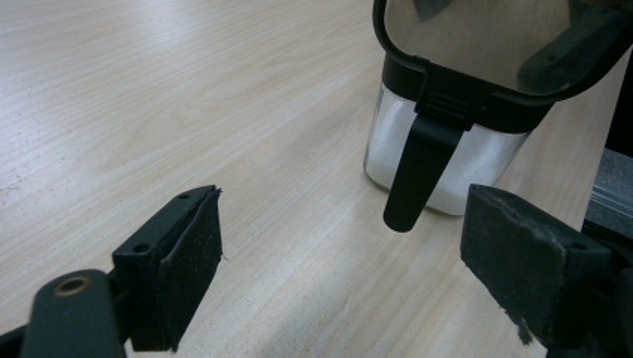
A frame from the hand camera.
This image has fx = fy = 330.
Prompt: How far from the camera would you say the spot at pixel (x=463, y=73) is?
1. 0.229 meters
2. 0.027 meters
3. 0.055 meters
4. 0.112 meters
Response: 4.

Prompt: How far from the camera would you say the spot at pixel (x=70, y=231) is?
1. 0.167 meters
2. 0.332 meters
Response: 1.

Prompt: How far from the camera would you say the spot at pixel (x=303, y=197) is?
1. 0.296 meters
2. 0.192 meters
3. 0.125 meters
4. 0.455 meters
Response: 2.

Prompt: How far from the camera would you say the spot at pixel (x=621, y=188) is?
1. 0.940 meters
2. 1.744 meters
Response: 1.

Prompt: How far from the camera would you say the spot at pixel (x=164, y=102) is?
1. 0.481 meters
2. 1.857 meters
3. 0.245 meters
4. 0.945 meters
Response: 3.

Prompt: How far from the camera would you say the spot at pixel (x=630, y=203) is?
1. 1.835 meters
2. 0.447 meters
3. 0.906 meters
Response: 3.

